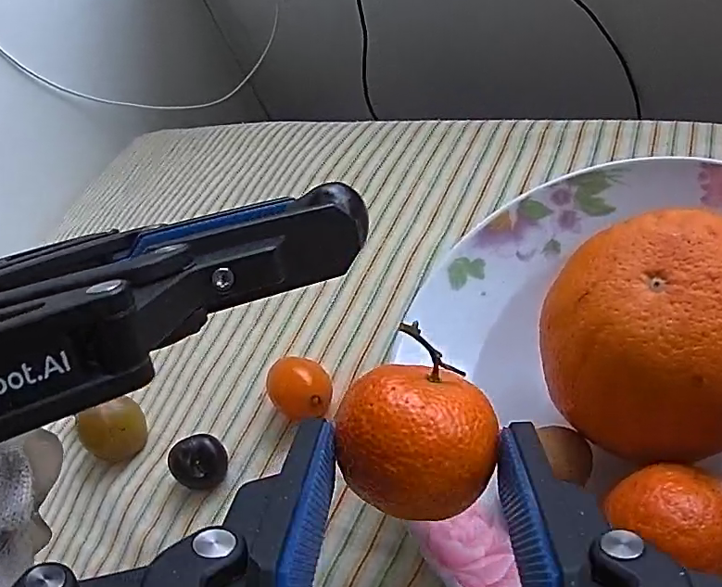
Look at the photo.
How much farther from the viewer is pixel (255, 17) than pixel (705, 94)?
A) 15.6 centimetres
B) 38.9 centimetres
C) 24.6 centimetres
D) 9.9 centimetres
=> A
